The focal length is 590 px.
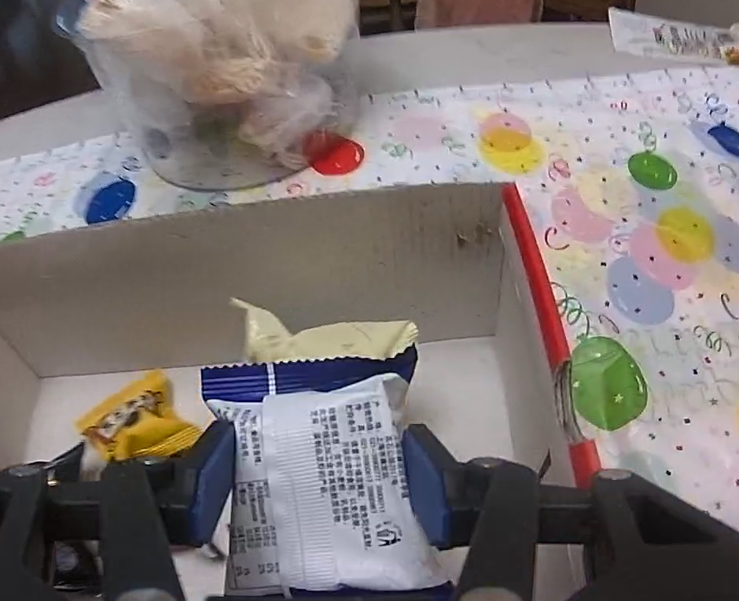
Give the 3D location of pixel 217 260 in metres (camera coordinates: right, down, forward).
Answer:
(-0.068, -0.018, 0.259)

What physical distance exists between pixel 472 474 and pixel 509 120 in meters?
0.378

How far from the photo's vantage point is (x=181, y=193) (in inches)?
16.39

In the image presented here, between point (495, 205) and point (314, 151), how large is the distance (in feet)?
0.680

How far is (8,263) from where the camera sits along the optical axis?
0.249 m

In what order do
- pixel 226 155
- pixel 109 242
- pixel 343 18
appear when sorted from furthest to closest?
1. pixel 226 155
2. pixel 343 18
3. pixel 109 242

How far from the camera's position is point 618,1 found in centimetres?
58.2

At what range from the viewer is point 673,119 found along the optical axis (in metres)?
0.416

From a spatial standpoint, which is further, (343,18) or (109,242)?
(343,18)

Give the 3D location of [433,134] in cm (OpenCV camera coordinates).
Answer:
(4.9, -12.2, 42.3)

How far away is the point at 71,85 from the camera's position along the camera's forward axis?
2110 millimetres

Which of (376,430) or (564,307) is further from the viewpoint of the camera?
(564,307)

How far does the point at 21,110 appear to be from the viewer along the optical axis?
2046 millimetres

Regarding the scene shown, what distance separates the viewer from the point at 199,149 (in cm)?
40.6

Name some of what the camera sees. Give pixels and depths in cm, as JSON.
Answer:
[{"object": "blue-and-white snack packet", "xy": [325, 471], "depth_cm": 13.6}, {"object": "box", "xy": [254, 252], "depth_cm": 25.7}]

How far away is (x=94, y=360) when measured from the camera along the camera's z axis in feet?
1.011

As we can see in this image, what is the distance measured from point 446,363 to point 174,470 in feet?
0.707

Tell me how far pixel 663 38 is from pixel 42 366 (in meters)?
0.614
